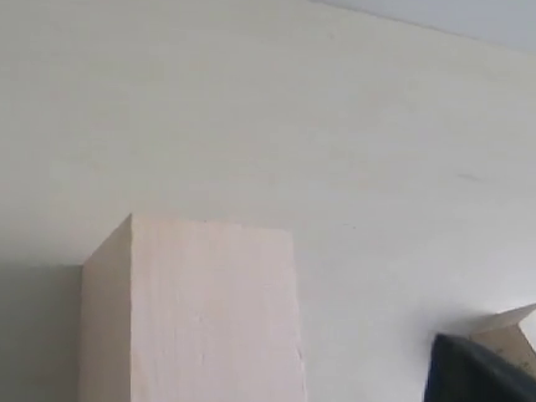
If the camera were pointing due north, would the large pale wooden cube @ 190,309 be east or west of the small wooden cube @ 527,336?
west
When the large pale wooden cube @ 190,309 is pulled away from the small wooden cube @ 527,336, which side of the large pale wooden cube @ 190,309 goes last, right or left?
right
